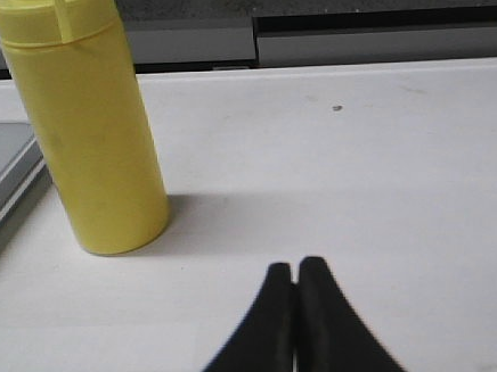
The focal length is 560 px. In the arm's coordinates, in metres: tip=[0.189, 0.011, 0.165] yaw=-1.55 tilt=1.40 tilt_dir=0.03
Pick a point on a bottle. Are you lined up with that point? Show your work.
Bottle: at (60, 31)
Going straight down, the gripper lands: below the image
Offset right in the image ≈ -0.118 m
Offset up in the image ≈ 0.182 m
Image right, in the arm's axes = (cos(yaw), sin(yaw)) = (cos(-1.55), sin(-1.55)) = (0.021, -1.000)
Image up, in the arm's axes = (-sin(yaw), cos(yaw)) = (1.000, 0.021)
Move = offset right × image right + offset up × image up = -0.118 × (0.021, -1.000) + 0.182 × (1.000, 0.021) = (0.180, 0.122) m
Goal = tip + move = (0.189, 0.011) + (0.180, 0.122) = (0.369, 0.133) m
Distance to move = √(0.180² + 0.122²) = 0.217 m
Lined up (within 0.02 m)? 0.217 ≥ 0.02, so no
